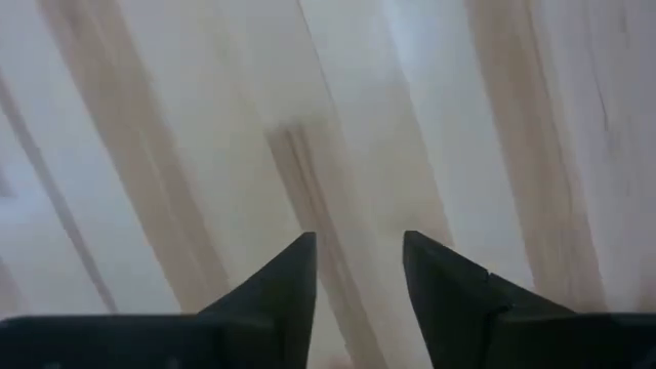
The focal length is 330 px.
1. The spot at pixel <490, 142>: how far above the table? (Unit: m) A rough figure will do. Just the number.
0.00
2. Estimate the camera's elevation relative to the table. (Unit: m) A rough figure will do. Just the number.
0.20
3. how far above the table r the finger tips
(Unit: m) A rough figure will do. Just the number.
0.09
